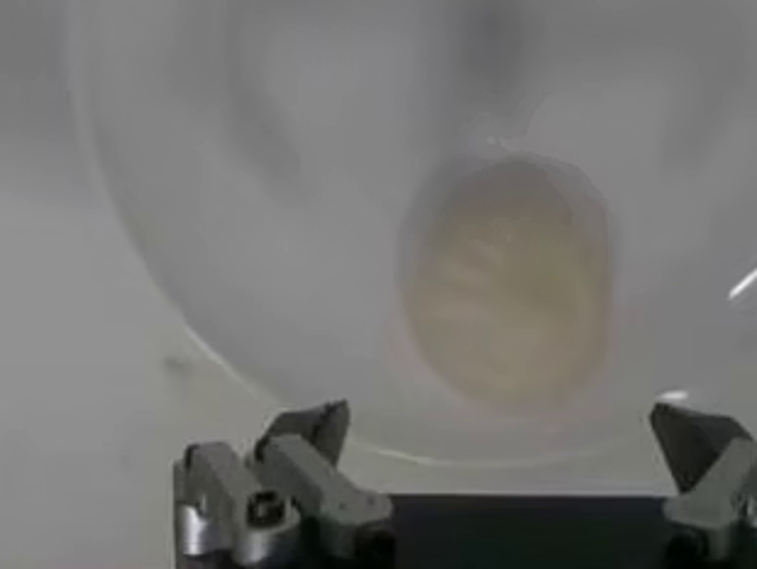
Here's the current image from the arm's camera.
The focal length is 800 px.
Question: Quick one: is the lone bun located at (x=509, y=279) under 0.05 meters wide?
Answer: No.

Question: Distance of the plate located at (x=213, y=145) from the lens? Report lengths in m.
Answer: ~0.302 meters.

